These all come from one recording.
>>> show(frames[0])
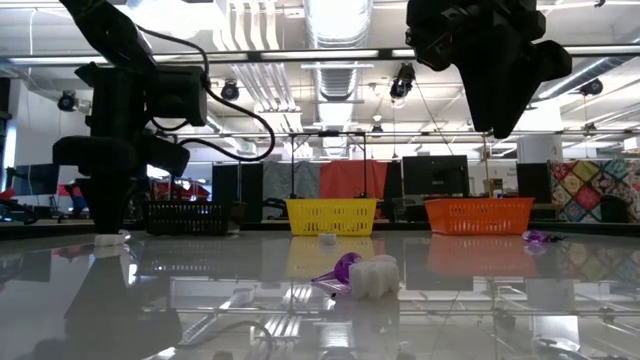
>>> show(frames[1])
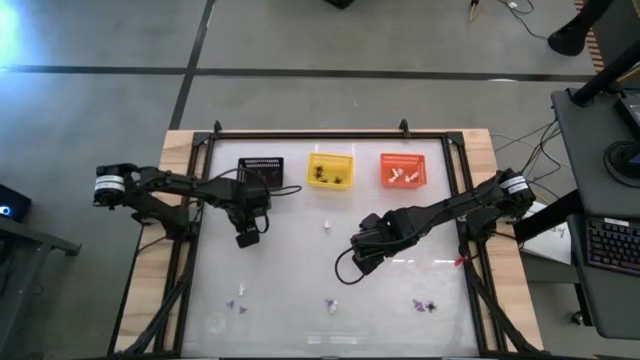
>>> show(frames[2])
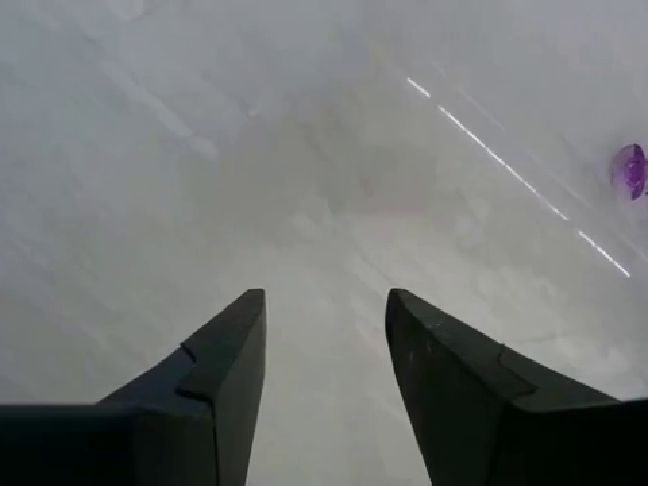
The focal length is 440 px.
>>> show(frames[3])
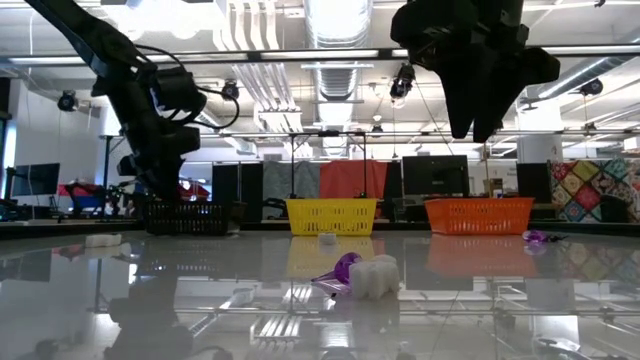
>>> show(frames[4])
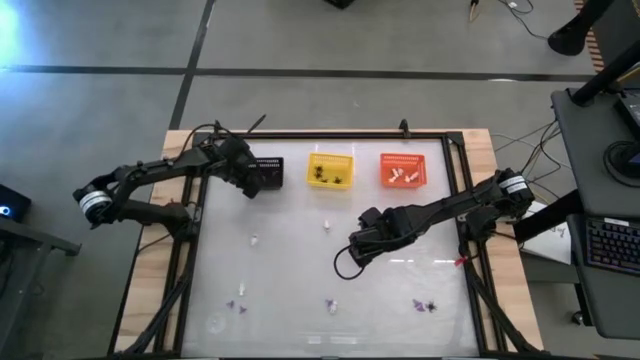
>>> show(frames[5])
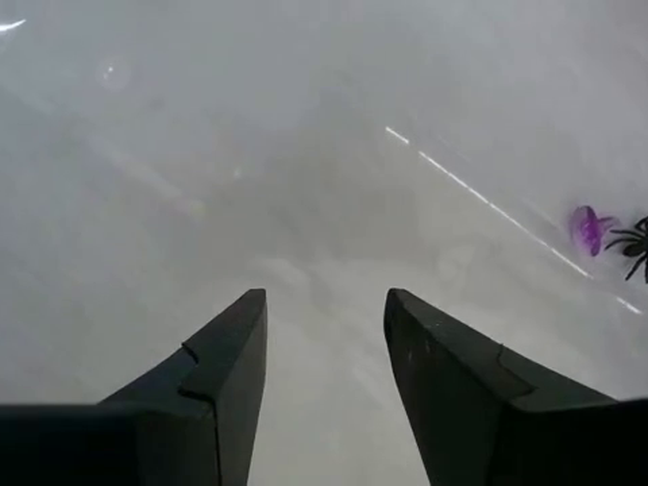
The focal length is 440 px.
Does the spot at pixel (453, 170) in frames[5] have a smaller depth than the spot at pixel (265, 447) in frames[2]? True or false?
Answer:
true
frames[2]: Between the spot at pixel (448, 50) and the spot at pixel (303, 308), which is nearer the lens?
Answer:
spot at pixel (448, 50)
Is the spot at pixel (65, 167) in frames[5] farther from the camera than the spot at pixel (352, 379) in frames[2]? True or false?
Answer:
false
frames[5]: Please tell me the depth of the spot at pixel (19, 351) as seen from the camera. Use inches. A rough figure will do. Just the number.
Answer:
8
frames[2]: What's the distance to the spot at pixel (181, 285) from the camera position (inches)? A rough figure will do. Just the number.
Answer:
8
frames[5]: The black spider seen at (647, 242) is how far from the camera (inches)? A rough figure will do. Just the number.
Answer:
9
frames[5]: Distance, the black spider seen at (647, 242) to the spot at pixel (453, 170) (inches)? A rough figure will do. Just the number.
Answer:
4
